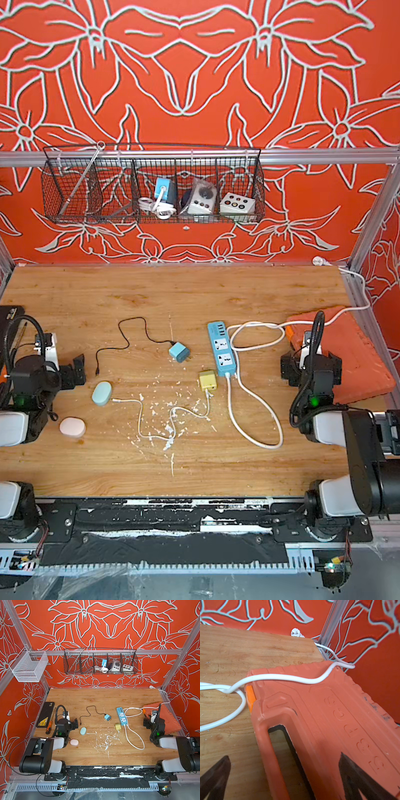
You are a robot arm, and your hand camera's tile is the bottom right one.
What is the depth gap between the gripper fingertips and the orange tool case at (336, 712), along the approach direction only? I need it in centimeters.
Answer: 6.7 cm
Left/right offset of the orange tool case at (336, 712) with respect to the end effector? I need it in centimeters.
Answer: 6.9 cm right
